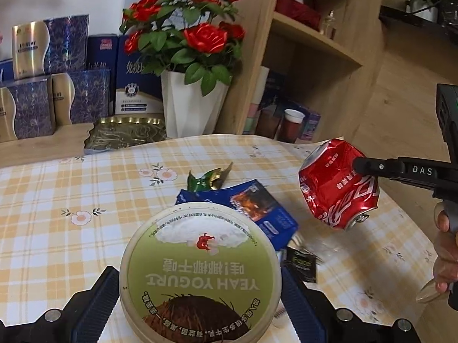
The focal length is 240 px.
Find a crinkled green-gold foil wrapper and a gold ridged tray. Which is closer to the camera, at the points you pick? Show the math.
Crinkled green-gold foil wrapper: at (208, 179), depth ~ 38.9 cm
Gold ridged tray: at (126, 133), depth ~ 58.9 cm
Depths: 38.9 < 58.9
Closer to the camera: crinkled green-gold foil wrapper
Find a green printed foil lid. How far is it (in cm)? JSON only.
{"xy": [201, 280], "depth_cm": 10.6}
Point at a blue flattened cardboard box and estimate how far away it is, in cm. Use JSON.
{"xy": [260, 209], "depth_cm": 35.4}
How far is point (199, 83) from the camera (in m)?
0.458
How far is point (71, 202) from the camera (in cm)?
33.0
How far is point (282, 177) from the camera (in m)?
0.498
